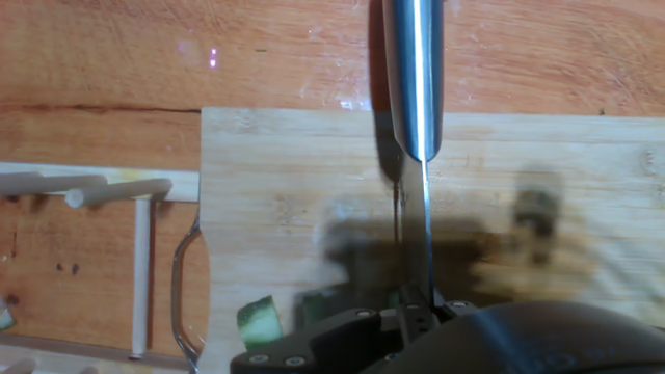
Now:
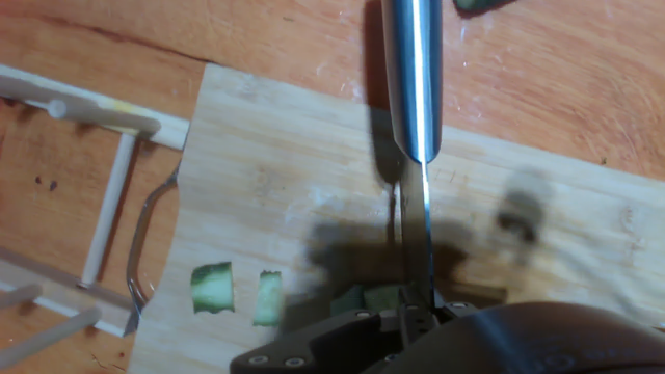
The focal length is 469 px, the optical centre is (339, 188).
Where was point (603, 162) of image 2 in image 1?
[601, 113]
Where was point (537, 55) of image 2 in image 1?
[512, 24]
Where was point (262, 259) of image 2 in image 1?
[301, 285]
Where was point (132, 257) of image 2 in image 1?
[172, 317]
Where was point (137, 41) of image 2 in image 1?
[123, 106]
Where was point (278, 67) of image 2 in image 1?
[267, 97]
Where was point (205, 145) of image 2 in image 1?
[217, 192]
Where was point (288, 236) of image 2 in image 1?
[320, 257]
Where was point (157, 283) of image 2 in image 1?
[205, 333]
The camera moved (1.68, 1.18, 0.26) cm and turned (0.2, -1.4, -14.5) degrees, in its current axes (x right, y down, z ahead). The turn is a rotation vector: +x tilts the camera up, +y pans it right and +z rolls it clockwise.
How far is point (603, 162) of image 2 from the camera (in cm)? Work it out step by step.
Match in image 1: (601, 113)
Lens distortion: small
Without the rotation = (601, 113) rotated by (-0.2, 1.4, 14.5) degrees = (627, 184)
Parallax in x = 627 - 603 = 24 px
Pixels from centre = 627 - 339 = 288 px
Depth = (focal length · move right - pixels from centre · move ahead) / parallax = (469 · 1.68 - 288 · 0.26) / 24 = (787.92 - 74.88) / 24 = 713.04 / 24 = 29.7 cm
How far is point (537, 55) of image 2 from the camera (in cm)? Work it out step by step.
Match in image 1: (512, 24)
Lens distortion: small
Without the rotation = (512, 24) rotated by (-0.2, 1.4, 14.5) degrees = (561, 75)
Parallax in x = 561 - 537 = 24 px
Pixels from centre = 561 - 339 = 222 px
Depth = (focal length · move right - pixels from centre · move ahead) / parallax = (469 · 1.68 - 222 · 0.26) / 24 = (787.92 - 57.72) / 24 = 730.2 / 24 = 30.4 cm
